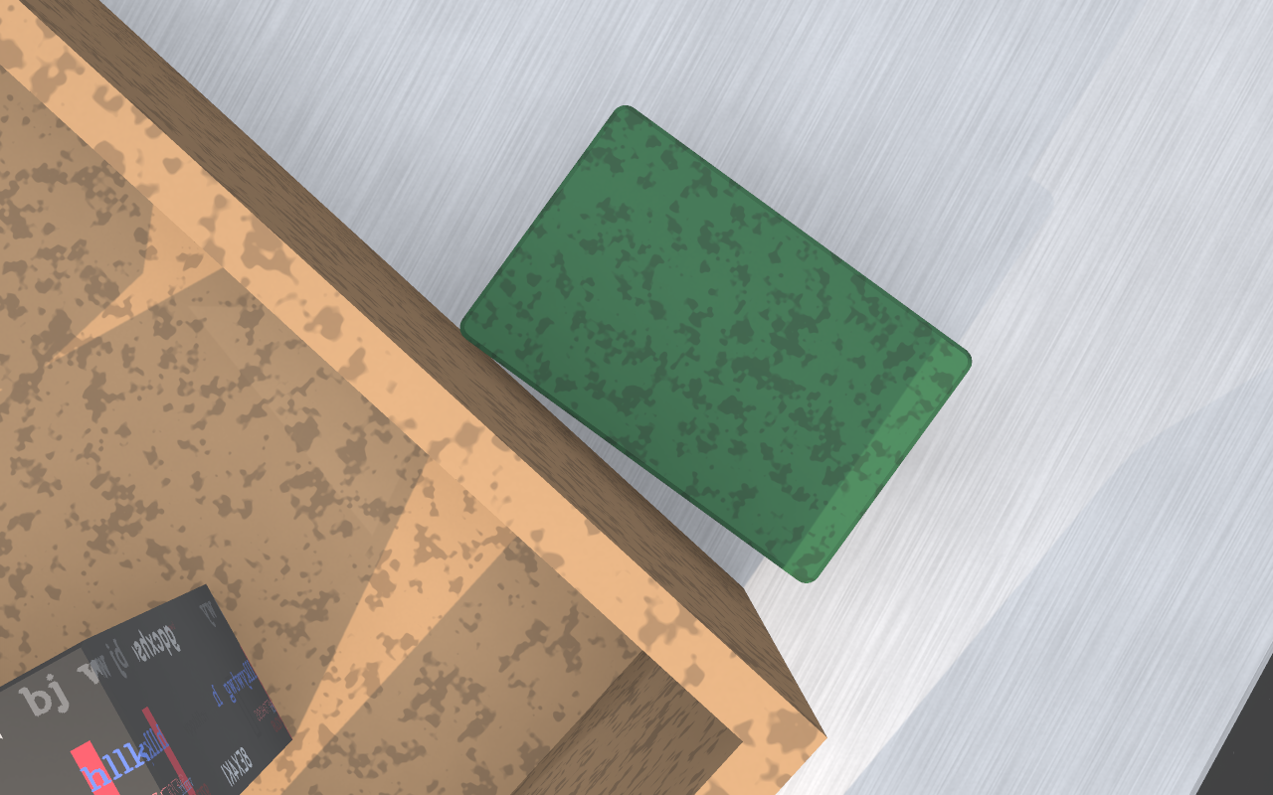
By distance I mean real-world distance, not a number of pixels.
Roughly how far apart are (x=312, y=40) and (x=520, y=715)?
15.1 centimetres

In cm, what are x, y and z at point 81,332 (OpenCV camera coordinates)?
(-11.8, -1.4, 39.4)

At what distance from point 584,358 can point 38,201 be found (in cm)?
12.7

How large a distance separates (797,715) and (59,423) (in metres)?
0.22

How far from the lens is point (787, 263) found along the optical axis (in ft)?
1.18

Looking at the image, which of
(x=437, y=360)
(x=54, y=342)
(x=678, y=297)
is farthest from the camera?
(x=54, y=342)

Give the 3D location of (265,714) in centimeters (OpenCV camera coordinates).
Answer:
(-7.7, 6.6, 38.4)

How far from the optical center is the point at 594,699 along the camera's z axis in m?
0.39

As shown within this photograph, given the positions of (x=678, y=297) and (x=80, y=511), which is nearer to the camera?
(x=678, y=297)

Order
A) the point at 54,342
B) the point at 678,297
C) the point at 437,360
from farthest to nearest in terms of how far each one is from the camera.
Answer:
1. the point at 54,342
2. the point at 678,297
3. the point at 437,360

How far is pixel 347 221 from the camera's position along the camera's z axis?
1.302 feet

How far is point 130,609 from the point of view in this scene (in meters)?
0.39

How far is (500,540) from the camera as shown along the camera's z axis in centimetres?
39.4

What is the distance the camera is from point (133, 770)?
1.000ft

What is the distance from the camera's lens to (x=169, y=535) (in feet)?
1.29

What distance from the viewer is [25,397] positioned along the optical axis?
39.4 centimetres

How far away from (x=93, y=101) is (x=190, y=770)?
0.14 m

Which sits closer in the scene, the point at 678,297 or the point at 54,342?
the point at 678,297

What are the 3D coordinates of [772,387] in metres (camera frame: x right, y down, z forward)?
(0.026, -0.002, 0.359)

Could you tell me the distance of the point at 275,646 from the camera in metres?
0.39

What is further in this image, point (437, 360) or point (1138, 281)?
point (1138, 281)

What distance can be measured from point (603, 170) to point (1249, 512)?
0.521 ft

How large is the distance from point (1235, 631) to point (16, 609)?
0.26 meters
